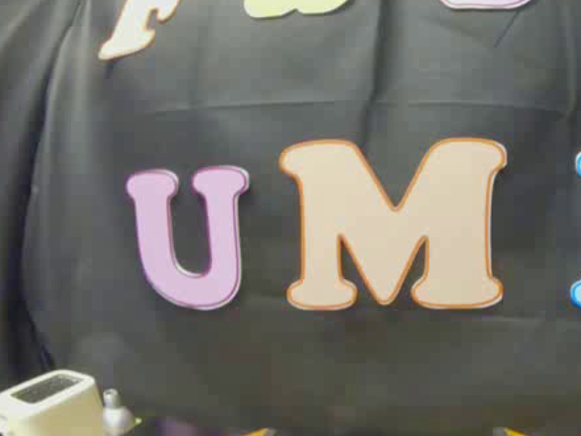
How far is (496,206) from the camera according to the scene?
0.609 m

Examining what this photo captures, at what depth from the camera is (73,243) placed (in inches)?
35.32

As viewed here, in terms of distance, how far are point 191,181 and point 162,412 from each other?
566mm

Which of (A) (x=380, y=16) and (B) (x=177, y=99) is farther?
(B) (x=177, y=99)

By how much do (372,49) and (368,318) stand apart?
0.513m

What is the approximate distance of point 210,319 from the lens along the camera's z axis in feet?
2.558

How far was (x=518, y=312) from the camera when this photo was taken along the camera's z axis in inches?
23.65

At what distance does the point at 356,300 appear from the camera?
0.684 metres

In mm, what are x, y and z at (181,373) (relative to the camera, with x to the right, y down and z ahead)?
(-238, 348, 810)

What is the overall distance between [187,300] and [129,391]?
322 millimetres

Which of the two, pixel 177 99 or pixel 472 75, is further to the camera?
pixel 177 99

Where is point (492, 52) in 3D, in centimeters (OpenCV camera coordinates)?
(30.5, -32.2, 60.0)

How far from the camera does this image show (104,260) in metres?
0.865

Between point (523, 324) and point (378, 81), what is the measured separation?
1.687ft

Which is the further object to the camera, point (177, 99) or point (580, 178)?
point (177, 99)

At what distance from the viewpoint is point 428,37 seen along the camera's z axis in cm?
63.3

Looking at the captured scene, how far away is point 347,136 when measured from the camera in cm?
67.8

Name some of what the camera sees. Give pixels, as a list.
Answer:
- toaster (44, 420)
